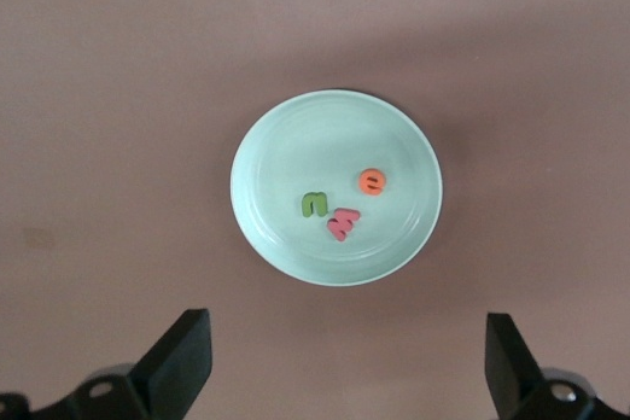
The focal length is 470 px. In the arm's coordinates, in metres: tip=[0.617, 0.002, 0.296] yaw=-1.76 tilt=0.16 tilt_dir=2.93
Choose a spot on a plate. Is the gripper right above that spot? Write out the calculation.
Plate: at (298, 185)
Where the gripper would land: (369, 129)
Error right in the picture ≈ -0.071 m
Error up in the picture ≈ -0.055 m
Picture right, in the arm's axes = (cos(yaw), sin(yaw)) = (cos(-1.76), sin(-1.76)) = (-0.188, -0.982)
Picture up, in the arm's axes = (-sin(yaw), cos(yaw)) = (0.982, -0.188)
Move = error right · picture right + error up · picture up = -0.071 · (-0.188, -0.982) + (-0.055) · (0.982, -0.188) = (-0.041, 0.080) m
New position = tip + move = (0.617, 0.002) + (-0.041, 0.080) = (0.576, 0.082) m
Length of the move = √((-0.041)² + 0.080²) = 0.090 m
Lined up (within 0.02 m)? 0.090 ≥ 0.02, so no
